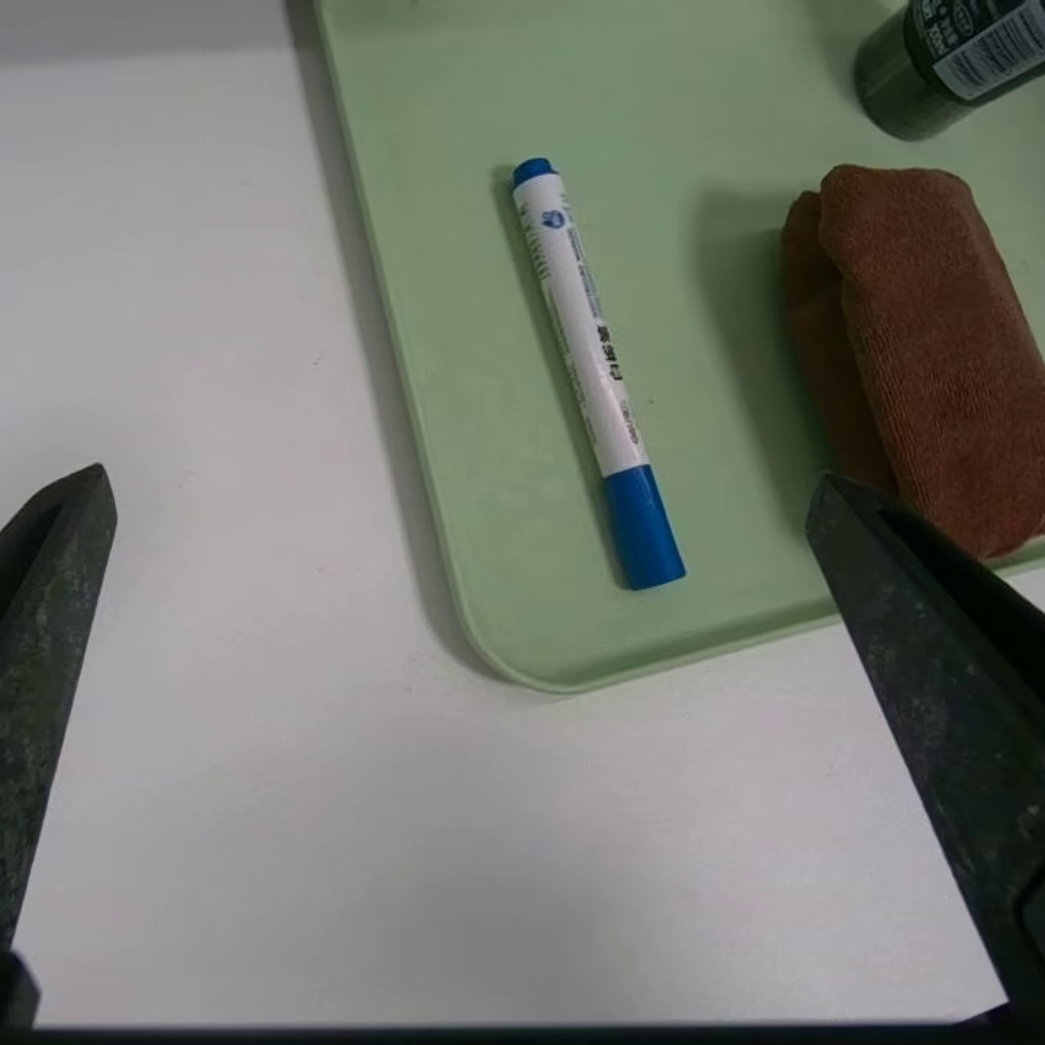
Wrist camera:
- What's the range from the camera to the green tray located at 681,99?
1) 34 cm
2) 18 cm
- 1) 34 cm
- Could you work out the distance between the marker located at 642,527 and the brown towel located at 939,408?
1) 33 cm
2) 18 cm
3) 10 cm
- 3) 10 cm
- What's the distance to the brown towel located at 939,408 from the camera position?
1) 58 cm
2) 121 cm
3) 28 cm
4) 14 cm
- 3) 28 cm
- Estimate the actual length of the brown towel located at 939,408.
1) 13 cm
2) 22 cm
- 1) 13 cm
